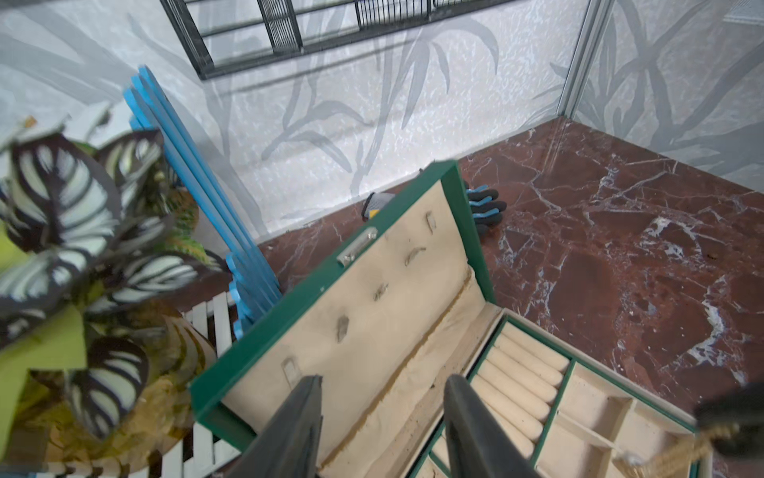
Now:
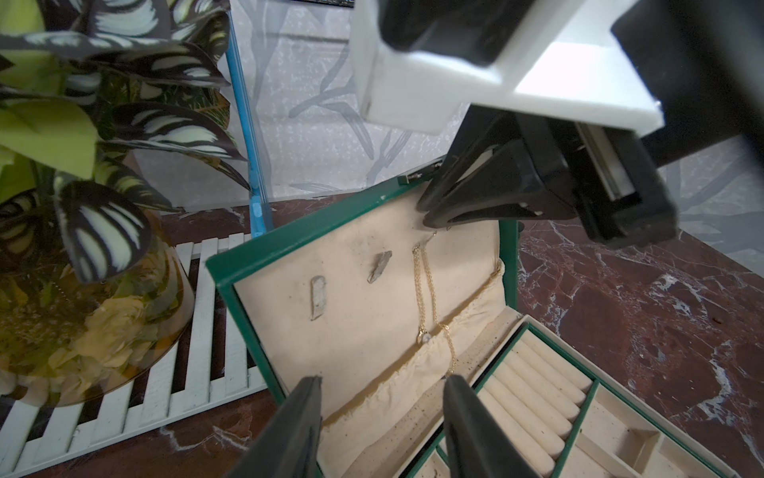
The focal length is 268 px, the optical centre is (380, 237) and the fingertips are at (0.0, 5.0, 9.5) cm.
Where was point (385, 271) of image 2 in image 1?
[349, 329]
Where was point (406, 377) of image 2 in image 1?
[393, 399]
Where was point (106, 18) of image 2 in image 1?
[67, 214]
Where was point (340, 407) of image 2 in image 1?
[337, 444]
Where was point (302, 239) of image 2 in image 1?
[266, 344]
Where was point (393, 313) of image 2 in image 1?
[368, 354]
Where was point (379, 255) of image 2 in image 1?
[340, 319]
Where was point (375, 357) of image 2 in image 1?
[359, 395]
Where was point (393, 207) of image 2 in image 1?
[341, 280]
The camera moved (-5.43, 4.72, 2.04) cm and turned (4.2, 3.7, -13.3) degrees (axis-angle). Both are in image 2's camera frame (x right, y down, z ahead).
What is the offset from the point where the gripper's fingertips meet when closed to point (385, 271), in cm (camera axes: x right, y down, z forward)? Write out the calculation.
Same point in image 1: (349, 329)
Lens distortion: small
With the camera's turn undone = (349, 329) rotated by (-4.2, -3.7, 13.3) degrees = (307, 341)
Disparity in x = 307 - 385 = -78 px
Pixels from centre = 307 - 380 = -73 px
Depth = (focal length * move right - pixels from centre * move ahead) / disparity = (268 * (-5.43) - (-73) * 2.04) / (-78) = (-1455.24 - (-148.92)) / (-78) = -1306.32 / (-78) = 16.7 cm
Right of the camera = (x - centre x) * depth / focal length = (385 - 380) * 16.7 / 268 = 0.3 cm
Down from the camera = (y - centre y) * depth / focal length = (271 - 237) * 16.7 / 268 = 2.1 cm
From the fingertips = (right, down, depth) - fingertips = (0.3, 2.1, 16.7) - (0.0, 5.0, 9.5) = (0.3, -2.9, 7.2) cm
Between the fingers? no
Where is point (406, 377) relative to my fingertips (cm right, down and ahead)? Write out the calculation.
Same point in image 1: (393, 399)
Lens distortion: small
With the camera's turn undone = (393, 399) rotated by (-4.2, -3.7, 13.3) degrees = (334, 424)
Disparity in x = 334 - 406 = -72 px
Pixels from centre = 334 - 380 = -46 px
Depth = (focal length * move right - pixels from centre * move ahead) / disparity = (268 * (-5.43) - (-46) * 2.04) / (-72) = (-1455.24 - (-93.84)) / (-72) = -1361.4 / (-72) = 18.9 cm
Right of the camera ~ 1.9 cm
Down from the camera ~ 9.2 cm
From the fingertips = (right, down, depth) - fingertips = (1.9, 9.2, 18.9) - (0.0, 5.0, 9.5) = (1.9, 4.2, 9.4) cm
Between the fingers? no
